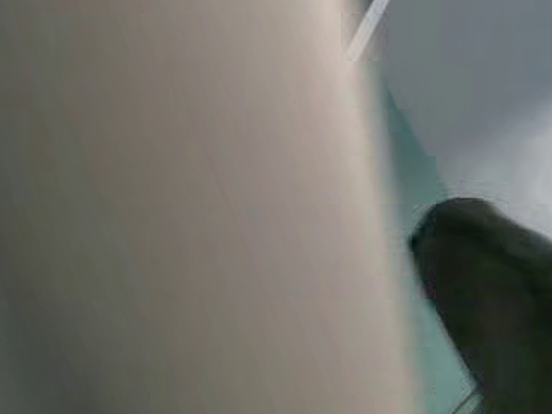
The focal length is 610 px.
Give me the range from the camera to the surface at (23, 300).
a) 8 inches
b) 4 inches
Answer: b)
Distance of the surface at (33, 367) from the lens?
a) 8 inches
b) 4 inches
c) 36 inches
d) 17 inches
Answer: b)
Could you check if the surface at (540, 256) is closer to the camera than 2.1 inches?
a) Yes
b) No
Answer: b)
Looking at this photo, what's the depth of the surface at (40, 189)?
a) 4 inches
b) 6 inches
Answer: a)
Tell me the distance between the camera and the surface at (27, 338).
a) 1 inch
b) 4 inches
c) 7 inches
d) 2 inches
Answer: b)
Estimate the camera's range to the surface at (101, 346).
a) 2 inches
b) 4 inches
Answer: b)
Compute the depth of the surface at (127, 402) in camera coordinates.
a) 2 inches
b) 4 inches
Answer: b)
